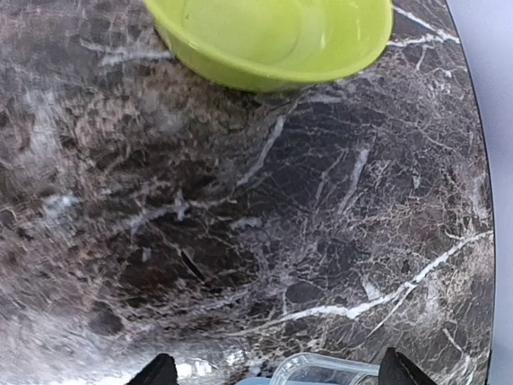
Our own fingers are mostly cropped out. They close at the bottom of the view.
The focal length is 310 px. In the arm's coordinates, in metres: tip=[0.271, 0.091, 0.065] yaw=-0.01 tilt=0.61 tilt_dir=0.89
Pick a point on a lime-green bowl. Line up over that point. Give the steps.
Lime-green bowl: pixel (252, 45)
Spot straight below the gripper: (237, 326)
Gap right in the picture ≈ 0.005 m
Gap up in the picture ≈ 0.139 m
Picture right, in the arm's axes = (cos(yaw), sin(yaw)) = (cos(-0.01), sin(-0.01)) = (1.000, -0.010)
Picture up, in the arm's axes = (-sin(yaw), cos(yaw)) = (0.010, 1.000)
Move = gap right * picture right + gap up * picture up = 0.005 * (1.000, -0.010) + 0.139 * (0.010, 1.000) = (0.006, 0.139) m
Target = tip + move = (0.271, 0.091) + (0.006, 0.139) = (0.277, 0.230) m
Length of the move = sqrt(0.006^2 + 0.139^2) = 0.139 m
Lined up already (within 0.02 m)? 0.139 >= 0.02, so no
